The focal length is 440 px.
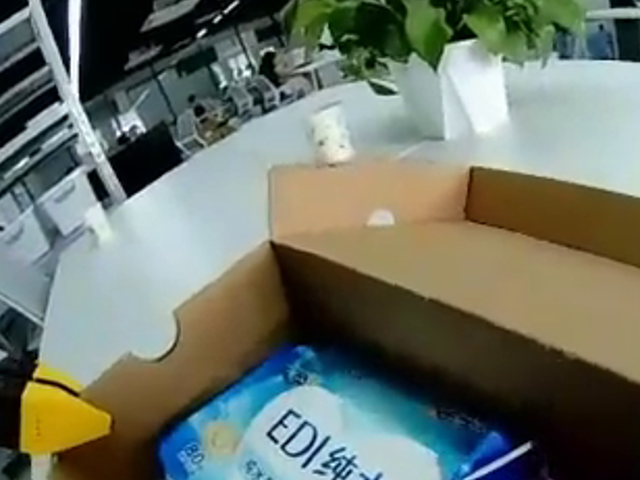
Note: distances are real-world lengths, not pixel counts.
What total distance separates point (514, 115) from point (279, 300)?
1.632 feet

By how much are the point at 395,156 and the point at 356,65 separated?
0.548 feet

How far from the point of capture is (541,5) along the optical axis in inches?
16.01

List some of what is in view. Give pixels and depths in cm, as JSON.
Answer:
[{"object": "potted plant", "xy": [447, 3], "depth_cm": 44.0}, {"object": "paper cup", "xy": [333, 131], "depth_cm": 62.7}, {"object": "open cardboard shoe box", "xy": [603, 333], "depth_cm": 9.8}]

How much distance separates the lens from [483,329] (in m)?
0.115

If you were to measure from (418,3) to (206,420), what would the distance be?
41.9 centimetres

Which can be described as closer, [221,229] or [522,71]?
[221,229]

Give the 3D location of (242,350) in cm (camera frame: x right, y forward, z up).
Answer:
(-4.1, 22.1, -5.5)

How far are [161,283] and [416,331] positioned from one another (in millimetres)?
451

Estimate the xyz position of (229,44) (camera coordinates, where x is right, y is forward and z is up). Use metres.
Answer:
(-1.448, 6.064, 2.949)

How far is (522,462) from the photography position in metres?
0.106

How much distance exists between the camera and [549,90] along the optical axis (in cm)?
65.3

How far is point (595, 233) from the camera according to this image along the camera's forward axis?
21.7 cm

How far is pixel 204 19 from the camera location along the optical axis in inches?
227.11

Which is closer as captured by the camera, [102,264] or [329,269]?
[329,269]

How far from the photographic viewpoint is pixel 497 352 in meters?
0.113

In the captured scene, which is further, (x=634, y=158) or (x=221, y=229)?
(x=221, y=229)

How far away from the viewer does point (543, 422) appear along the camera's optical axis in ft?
0.346
